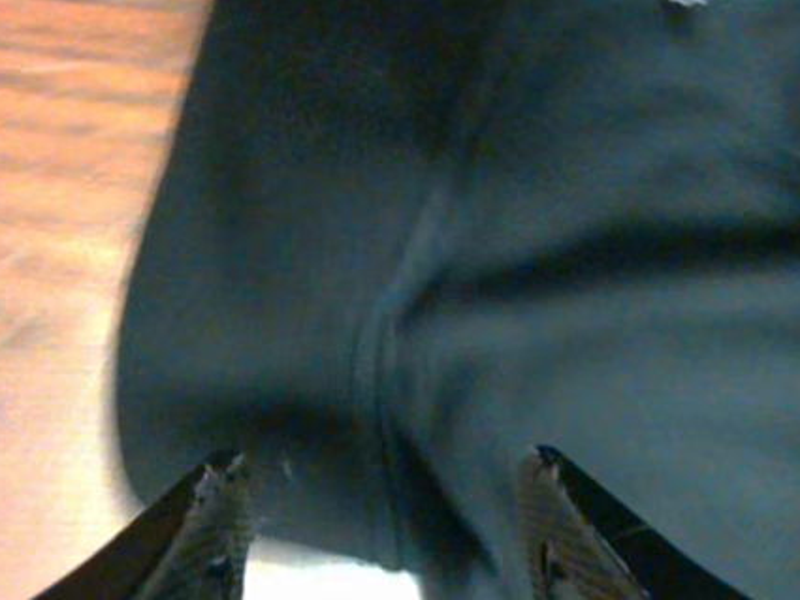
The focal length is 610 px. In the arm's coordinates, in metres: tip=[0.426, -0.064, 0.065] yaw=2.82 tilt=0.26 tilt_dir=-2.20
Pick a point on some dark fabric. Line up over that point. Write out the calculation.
Dark fabric: pixel (567, 215)
Going straight down, the gripper lands at: (361, 330)
Gap right in the image ≈ 0.057 m
Gap up in the image ≈ 0.032 m
Image right, in the arm's axes = (cos(yaw), sin(yaw)) = (cos(2.82), sin(2.82)) = (-0.949, 0.316)
Image up, in the arm's axes = (-sin(yaw), cos(yaw)) = (-0.316, -0.949)
Move = gap right · image right + gap up · image up = 0.057 · (-0.949, 0.316) + 0.032 · (-0.316, -0.949) = (-0.064, -0.012) m
Goal = tip + move = (0.426, -0.064) + (-0.064, -0.012) = (0.362, -0.076) m
Distance to move = √((-0.064)² + (-0.012)²) = 0.065 m
Lined up already (within 0.02 m)? 0.065 ≥ 0.02, so no
